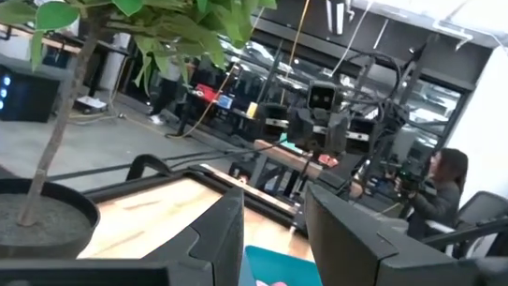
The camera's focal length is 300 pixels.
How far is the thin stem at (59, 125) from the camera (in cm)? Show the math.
Real span ≈ 19.0 cm
Endpoints: (25, 225), (97, 20)
Span in the image = sqrt((97 - 25)^2 + (225 - 20)^2) = 217 px
Depth = focal length * real span / span in the image = 300 * 19.0 / 217 = 26.3 cm
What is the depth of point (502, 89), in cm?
352.0
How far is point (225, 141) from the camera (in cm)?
435.1
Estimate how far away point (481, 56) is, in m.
3.79
